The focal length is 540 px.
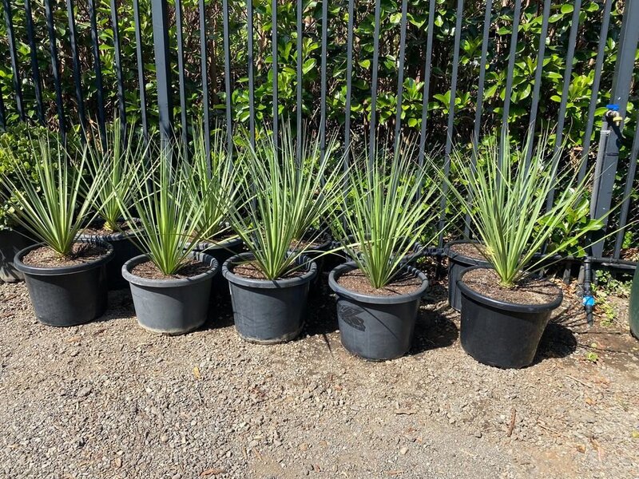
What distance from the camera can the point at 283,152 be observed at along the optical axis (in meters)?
3.25

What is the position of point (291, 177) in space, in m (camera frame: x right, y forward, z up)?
(-0.16, 3.07, 0.35)

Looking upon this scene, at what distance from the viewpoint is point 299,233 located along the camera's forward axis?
3.28m

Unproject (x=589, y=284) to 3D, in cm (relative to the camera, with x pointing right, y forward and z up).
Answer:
(175, 351, -29)

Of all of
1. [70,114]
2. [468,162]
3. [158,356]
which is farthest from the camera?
[70,114]

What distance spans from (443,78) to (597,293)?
1.90 metres

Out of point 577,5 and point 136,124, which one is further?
point 136,124

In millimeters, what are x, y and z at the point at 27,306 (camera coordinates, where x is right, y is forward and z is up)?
(-1846, 3418, -422)

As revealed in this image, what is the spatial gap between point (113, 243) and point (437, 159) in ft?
7.62

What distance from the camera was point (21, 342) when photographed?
299cm

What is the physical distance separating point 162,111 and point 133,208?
2.51 feet

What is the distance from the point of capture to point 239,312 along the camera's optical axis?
298 cm

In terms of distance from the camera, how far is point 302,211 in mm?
3070

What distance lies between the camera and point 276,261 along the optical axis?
2.87m

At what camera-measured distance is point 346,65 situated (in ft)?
12.4

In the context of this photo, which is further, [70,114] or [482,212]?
[70,114]

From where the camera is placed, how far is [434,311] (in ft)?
11.3

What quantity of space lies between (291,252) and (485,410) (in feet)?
4.18

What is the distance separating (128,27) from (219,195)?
1.86 m

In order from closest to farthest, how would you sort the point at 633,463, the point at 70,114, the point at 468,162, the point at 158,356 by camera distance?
the point at 633,463 < the point at 158,356 < the point at 468,162 < the point at 70,114

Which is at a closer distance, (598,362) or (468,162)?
(598,362)

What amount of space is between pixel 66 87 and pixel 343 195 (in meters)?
2.64

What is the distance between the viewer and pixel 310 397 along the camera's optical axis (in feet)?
8.39
